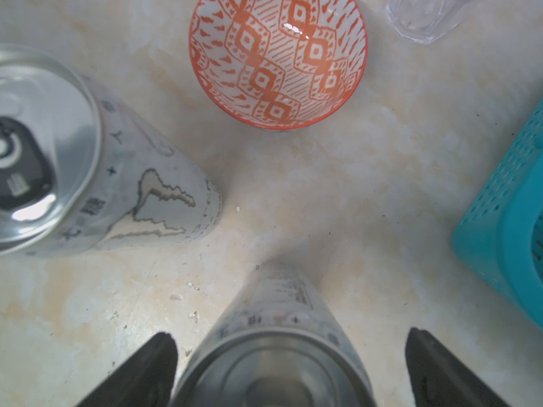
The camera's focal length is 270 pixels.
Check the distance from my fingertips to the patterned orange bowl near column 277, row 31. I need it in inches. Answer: 7.8
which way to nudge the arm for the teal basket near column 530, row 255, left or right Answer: right
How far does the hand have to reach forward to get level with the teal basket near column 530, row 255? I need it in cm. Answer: 2.6
